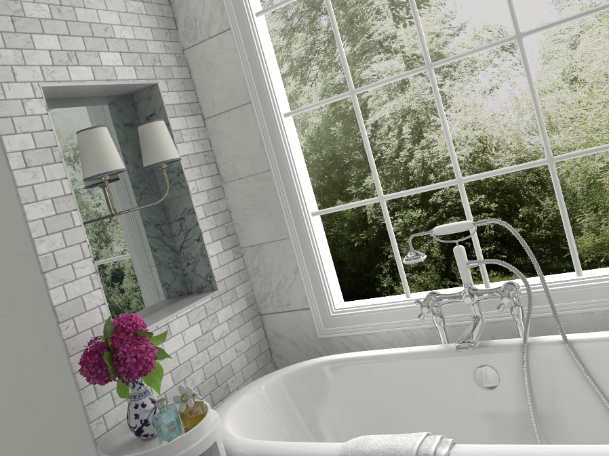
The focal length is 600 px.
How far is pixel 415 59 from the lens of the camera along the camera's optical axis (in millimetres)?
7689

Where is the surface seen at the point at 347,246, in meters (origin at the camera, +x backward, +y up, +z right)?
(-8.78, -0.26, 0.62)

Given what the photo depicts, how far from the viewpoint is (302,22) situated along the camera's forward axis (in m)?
8.31

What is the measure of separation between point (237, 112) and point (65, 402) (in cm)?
160

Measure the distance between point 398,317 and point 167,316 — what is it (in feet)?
3.59

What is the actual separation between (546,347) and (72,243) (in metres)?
1.89

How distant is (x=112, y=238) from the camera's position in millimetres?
2785

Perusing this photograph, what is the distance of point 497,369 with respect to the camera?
245cm

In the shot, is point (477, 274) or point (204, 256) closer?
point (204, 256)

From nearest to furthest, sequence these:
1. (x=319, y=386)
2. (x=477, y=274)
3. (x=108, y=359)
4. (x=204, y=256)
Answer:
1. (x=108, y=359)
2. (x=319, y=386)
3. (x=204, y=256)
4. (x=477, y=274)

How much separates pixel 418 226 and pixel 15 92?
651 centimetres

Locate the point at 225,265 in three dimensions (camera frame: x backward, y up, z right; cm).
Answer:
(-316, -20, -42)

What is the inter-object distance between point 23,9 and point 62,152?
0.61 meters

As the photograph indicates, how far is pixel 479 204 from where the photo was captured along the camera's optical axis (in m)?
7.73

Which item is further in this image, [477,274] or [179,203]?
[477,274]

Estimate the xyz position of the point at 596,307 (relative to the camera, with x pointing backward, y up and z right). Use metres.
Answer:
(-2.49, -0.32, 1.19)

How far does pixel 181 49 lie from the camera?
3.16 m

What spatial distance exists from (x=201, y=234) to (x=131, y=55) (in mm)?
938

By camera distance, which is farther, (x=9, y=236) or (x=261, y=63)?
(x=261, y=63)

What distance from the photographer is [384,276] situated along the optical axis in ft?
28.2

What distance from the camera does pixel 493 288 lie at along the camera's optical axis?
8.26 ft

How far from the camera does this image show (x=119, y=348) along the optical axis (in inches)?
82.1

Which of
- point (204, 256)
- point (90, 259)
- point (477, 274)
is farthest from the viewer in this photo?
point (477, 274)
